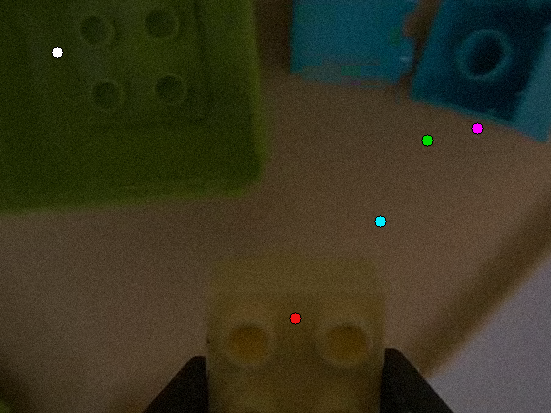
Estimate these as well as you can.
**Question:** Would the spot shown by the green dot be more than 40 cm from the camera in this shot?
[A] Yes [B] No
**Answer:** [B]

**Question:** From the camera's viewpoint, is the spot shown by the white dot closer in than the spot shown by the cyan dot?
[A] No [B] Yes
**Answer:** [B]

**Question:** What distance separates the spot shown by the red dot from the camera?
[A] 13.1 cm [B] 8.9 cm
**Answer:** [B]

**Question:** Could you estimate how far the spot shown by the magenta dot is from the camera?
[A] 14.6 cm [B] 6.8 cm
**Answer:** [A]

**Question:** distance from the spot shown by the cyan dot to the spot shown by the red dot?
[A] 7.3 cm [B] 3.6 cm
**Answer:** [A]

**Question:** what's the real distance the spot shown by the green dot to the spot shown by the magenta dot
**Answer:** 1.6 cm.

